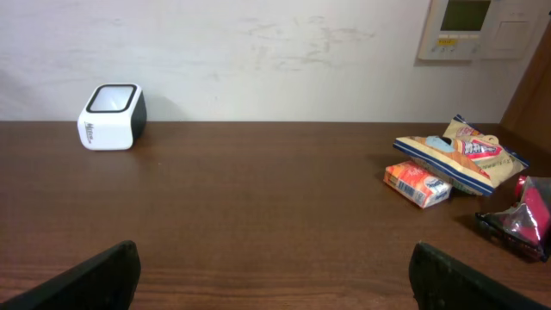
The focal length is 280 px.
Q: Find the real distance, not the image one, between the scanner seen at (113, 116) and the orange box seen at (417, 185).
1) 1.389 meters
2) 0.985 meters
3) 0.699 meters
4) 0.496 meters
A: 4
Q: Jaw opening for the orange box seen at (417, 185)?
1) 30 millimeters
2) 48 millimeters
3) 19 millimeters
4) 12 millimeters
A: 2
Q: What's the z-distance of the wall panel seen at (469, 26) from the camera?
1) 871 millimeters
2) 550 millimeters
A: 2
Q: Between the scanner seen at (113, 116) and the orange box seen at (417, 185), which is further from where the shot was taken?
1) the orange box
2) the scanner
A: 2
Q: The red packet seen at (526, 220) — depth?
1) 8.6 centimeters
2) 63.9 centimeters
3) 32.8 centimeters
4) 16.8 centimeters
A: 3
